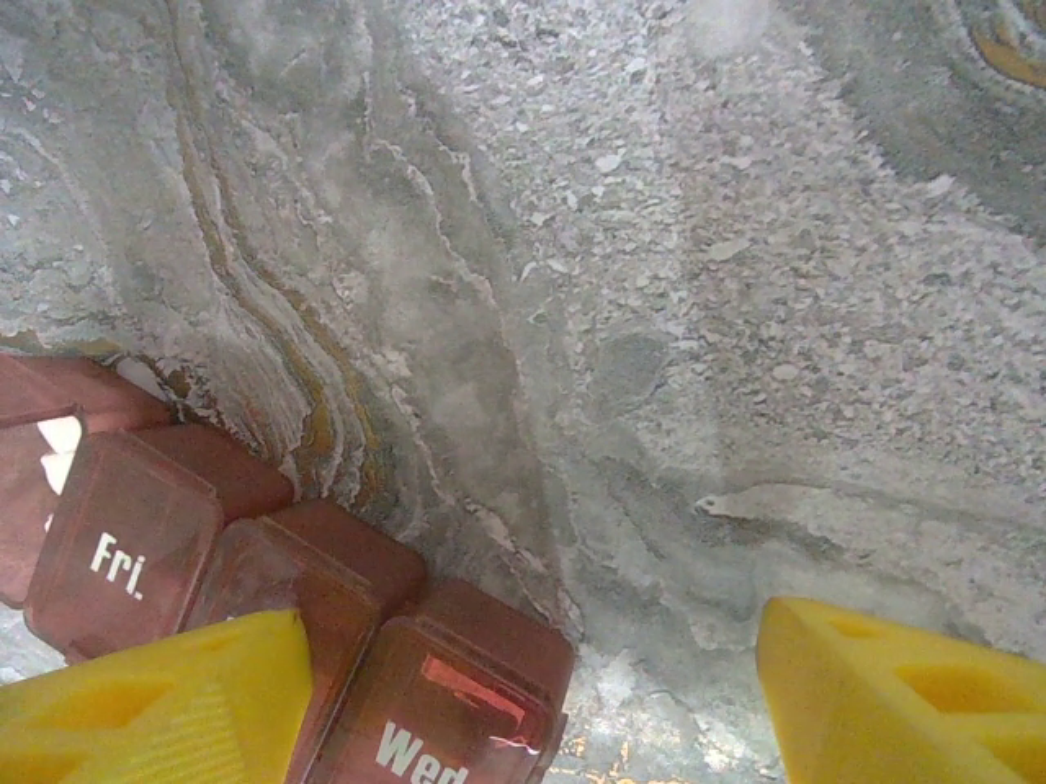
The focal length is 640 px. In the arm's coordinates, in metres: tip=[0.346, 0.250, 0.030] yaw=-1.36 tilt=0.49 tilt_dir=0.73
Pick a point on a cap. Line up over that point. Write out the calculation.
Cap: at (151, 497)
Where the gripper would land: (532, 634)
Offset right in the image ≈ -0.059 m
Offset up in the image ≈ 0.021 m
Image right, in the arm's axes = (cos(yaw), sin(yaw)) = (cos(-1.36), sin(-1.36)) = (0.209, -0.978)
Image up, in the arm's axes = (-sin(yaw), cos(yaw)) = (0.978, 0.209)
Move = offset right × image right + offset up × image up = -0.059 × (0.209, -0.978) + 0.021 × (0.978, 0.209) = (0.008, 0.062) m
New position = tip + move = (0.346, 0.250) + (0.008, 0.062) = (0.354, 0.312) m
Distance to move = √(0.008² + 0.062²) = 0.063 m
Lined up before the move (within 0.02 m)? 0.063 ≥ 0.02, so no
